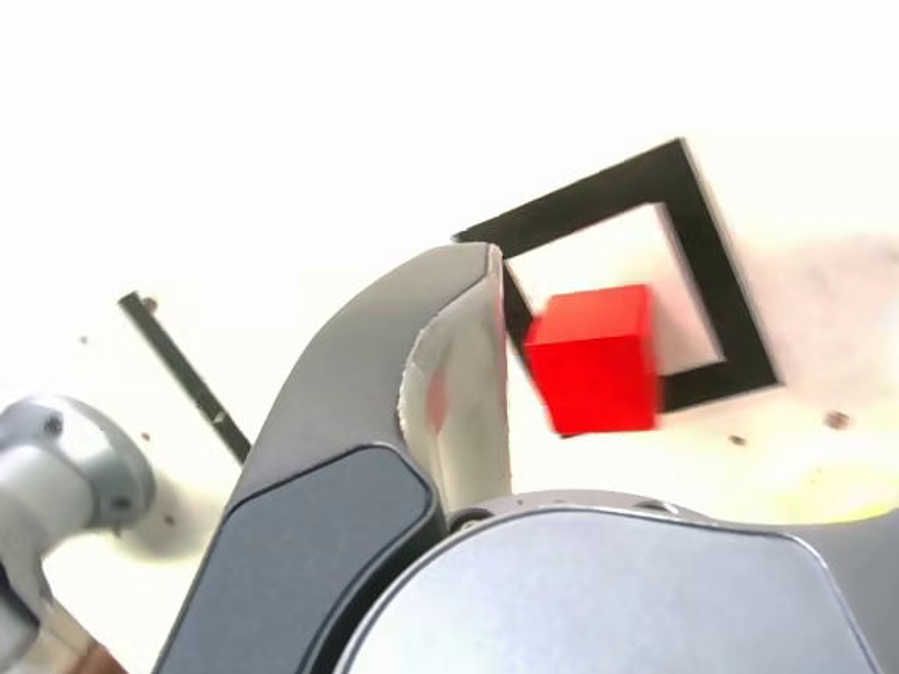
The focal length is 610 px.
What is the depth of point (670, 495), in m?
0.277
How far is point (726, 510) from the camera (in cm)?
27.2
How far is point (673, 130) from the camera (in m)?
0.207
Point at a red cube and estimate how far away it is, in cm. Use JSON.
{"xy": [590, 344], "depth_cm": 20.6}
